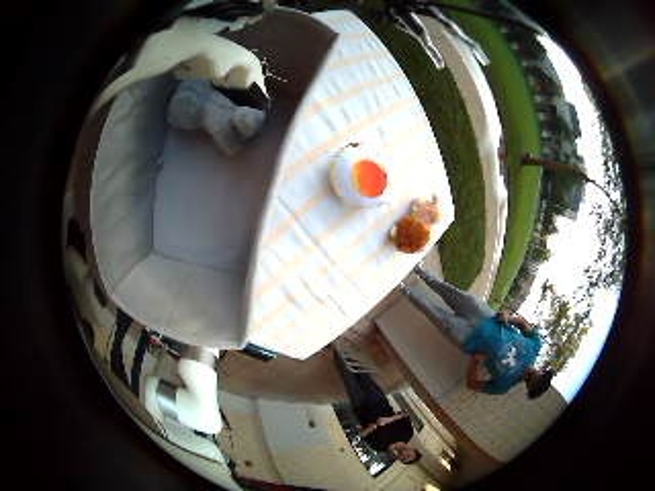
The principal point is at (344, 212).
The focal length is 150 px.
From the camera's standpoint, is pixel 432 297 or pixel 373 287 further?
pixel 432 297

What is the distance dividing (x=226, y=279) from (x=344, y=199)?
0.244 meters

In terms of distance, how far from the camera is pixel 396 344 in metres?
1.326

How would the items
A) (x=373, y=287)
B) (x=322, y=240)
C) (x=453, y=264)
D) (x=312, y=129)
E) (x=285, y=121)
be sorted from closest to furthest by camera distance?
(x=285, y=121) < (x=312, y=129) < (x=322, y=240) < (x=373, y=287) < (x=453, y=264)

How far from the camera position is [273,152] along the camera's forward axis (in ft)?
0.698

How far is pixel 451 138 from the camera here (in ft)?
4.014

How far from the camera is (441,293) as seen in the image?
1.216 metres

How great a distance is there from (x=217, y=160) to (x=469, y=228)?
267.5 cm

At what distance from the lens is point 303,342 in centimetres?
37.2

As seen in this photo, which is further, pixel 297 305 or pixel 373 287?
pixel 373 287

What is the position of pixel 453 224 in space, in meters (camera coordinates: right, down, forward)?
(1.376, -0.030, 1.624)

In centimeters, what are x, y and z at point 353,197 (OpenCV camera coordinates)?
(1.9, -4.6, 24.2)

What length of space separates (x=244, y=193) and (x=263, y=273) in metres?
0.154

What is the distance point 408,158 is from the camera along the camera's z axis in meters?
0.324

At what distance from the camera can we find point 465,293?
1.014 m

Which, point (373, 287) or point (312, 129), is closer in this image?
point (312, 129)

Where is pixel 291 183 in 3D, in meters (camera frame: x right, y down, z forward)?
(-0.083, -0.073, 0.248)

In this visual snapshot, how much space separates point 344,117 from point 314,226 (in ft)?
0.692

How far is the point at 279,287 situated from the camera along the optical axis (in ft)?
0.966

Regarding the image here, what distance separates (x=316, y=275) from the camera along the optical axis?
319 millimetres

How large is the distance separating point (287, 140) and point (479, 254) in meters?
3.693

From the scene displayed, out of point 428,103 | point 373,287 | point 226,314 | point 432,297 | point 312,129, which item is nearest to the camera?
point 226,314

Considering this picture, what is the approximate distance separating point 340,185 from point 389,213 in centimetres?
16.2
